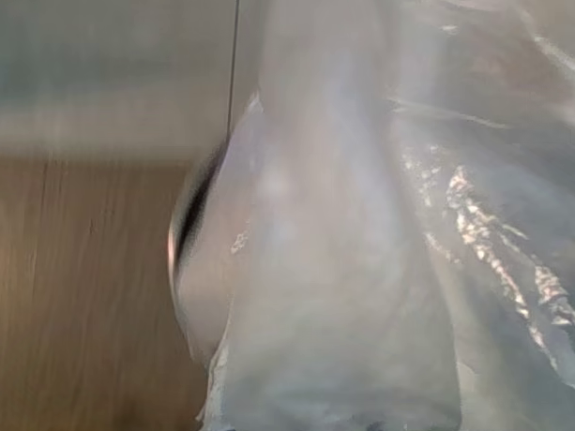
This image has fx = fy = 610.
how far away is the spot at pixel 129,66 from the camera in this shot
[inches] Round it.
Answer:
33 inches.
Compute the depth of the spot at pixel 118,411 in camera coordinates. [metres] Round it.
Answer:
0.82 metres.
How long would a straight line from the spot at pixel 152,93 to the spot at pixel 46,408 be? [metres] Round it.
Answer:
0.45 metres.
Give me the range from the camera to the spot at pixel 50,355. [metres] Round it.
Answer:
0.83 metres.
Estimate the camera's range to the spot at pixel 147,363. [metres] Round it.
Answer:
0.82 metres.
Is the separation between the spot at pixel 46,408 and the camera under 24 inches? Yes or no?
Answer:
No.
